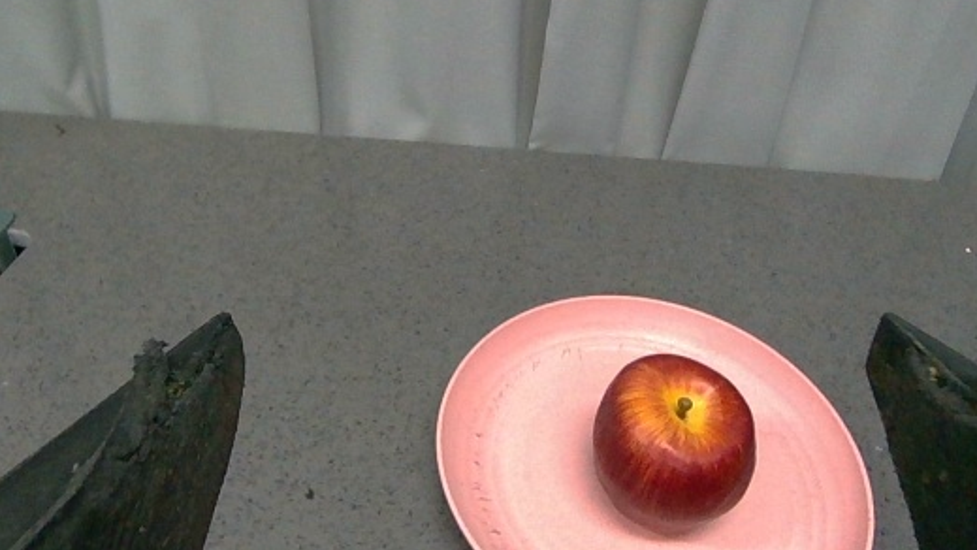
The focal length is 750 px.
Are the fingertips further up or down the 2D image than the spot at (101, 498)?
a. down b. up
b.
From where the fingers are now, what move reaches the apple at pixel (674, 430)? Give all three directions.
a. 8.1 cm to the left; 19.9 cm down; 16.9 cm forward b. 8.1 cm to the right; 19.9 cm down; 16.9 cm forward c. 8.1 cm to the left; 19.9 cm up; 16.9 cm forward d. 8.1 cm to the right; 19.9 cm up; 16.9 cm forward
b.
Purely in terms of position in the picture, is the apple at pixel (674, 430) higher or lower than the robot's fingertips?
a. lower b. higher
a.
